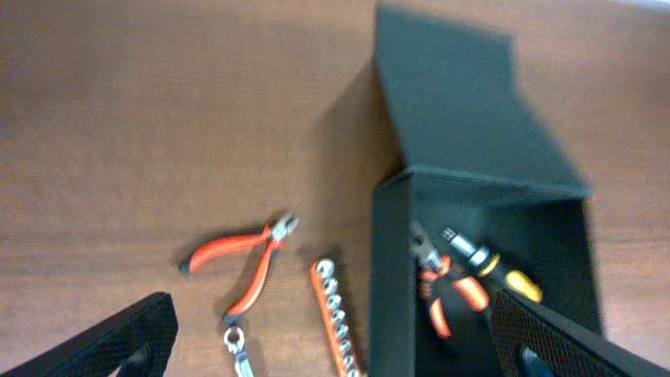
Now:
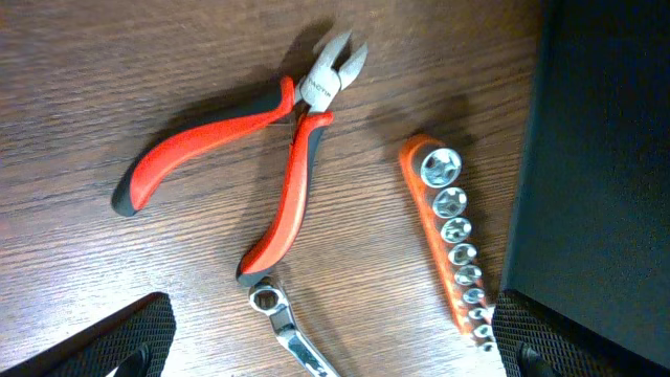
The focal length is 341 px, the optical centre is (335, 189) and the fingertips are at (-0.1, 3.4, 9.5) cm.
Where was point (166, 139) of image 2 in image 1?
[213, 242]
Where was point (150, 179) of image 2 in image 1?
[200, 258]
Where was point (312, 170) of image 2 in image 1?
[269, 267]
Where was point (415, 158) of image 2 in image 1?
[315, 265]
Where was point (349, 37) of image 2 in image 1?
[292, 215]
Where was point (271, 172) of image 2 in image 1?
[250, 267]
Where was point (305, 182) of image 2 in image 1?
[265, 271]
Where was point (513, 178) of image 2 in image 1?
[365, 285]
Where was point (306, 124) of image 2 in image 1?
[271, 245]
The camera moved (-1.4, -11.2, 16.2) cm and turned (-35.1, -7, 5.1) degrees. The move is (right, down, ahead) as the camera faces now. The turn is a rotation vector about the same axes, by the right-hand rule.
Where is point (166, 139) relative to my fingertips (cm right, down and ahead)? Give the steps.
Match in image 1: (213, 242)
Lens distortion: small
Without the rotation = (213, 242) rotated by (35.1, 7, -5.1) degrees = (246, 33)
Shift in y = 33 - 139 = -106 px
Pixels from centre = 33 - 189 = -156 px
Depth = (focal length * move down - pixels from centre * move ahead) / shift = (341 * (-11.2) - (-156) * 16.2) / (-106) = (-3819.2 - (-2527.2)) / (-106) = -1292 / (-106) = 12.2 cm
Right of the camera = (x - centre x) * depth / focal length = (166 - 335) * 12.2 / 341 = -6.0 cm
Down from the camera = (y - centre y) * depth / focal length = (139 - 189) * 12.2 / 341 = -1.8 cm
Offset = (right, down, depth) - fingertips = (-6.0, -1.8, 12.2) - (-0.1, 3.4, 9.5) = (-5.9, -5.2, 2.7) cm
Would the fingertips close on that exact spot? no
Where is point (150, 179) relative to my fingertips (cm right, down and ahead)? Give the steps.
Match in image 1: (200, 258)
Lens distortion: small
Without the rotation = (200, 258) rotated by (35.1, 7, -5.1) degrees = (238, 52)
Shift in y = 52 - 179 = -127 px
Pixels from centre = 52 - 189 = -137 px
Depth = (focal length * move down - pixels from centre * move ahead) / shift = (341 * (-11.2) - (-137) * 16.2) / (-127) = (-3819.2 - (-2219.4)) / (-127) = -1599.8 / (-127) = 12.6 cm
Right of the camera = (x - centre x) * depth / focal length = (150 - 335) * 12.6 / 341 = -6.8 cm
Down from the camera = (y - centre y) * depth / focal length = (179 - 189) * 12.6 / 341 = -0.4 cm
Offset = (right, down, depth) - fingertips = (-6.8, -0.4, 12.6) - (-0.1, 3.4, 9.5) = (-6.7, -3.8, 3.1) cm
Would the fingertips close on that exact spot? no
